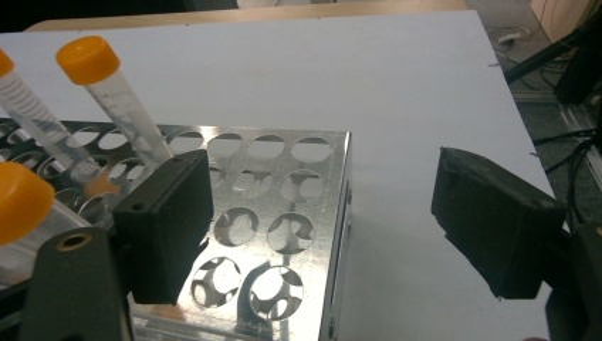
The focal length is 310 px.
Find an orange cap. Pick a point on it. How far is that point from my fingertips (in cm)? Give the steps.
Where the fingertips would meet: at (325, 188), depth ≈ 11.2 cm
Orange cap: at (87, 57), depth ≈ 12.5 cm
Forward = object depth − fingertip depth = 12.5 − 11.2 = 1.3 cm
Right of the fingertips ≈ -9.6 cm
Down from the fingertips ≈ -5.3 cm
Total distance = √(forward² + right² + down²) = √(1.3² + (-9.6)² + (-5.3)²) = 11.0 cm
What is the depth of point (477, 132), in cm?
24.4
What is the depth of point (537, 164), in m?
0.217
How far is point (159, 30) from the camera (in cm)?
46.7
